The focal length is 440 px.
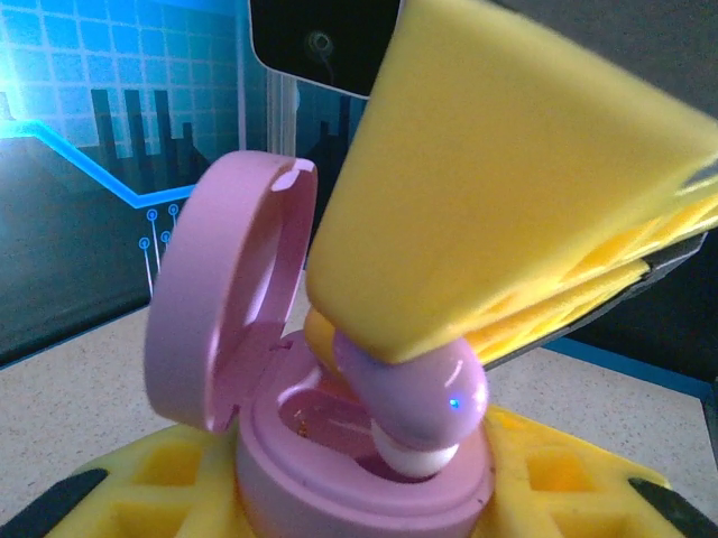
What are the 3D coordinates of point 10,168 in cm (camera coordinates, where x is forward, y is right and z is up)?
(47.3, -38.1, 10.9)

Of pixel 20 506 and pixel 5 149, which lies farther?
pixel 5 149

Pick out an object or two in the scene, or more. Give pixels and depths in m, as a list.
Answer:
- open pink charging case (337,482): 0.051 m
- purple earbud (417,392): 0.046 m

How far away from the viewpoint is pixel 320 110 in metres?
0.75

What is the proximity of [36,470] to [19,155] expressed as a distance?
0.33m

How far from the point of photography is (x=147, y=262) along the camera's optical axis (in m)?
0.65

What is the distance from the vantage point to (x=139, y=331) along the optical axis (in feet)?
1.90

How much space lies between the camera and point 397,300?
0.04 meters

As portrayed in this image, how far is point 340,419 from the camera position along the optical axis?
0.209 ft

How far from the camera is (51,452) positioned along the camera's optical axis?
39.2cm

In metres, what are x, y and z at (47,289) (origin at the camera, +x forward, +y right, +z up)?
(0.537, -0.387, -0.027)

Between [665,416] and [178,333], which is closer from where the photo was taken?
[178,333]

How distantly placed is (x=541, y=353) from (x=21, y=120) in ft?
2.25

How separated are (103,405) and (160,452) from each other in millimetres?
463

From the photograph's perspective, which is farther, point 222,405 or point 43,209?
point 43,209

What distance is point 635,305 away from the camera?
1.934 ft

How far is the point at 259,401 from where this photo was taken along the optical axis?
0.06 meters

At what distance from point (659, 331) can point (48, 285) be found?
0.80 meters
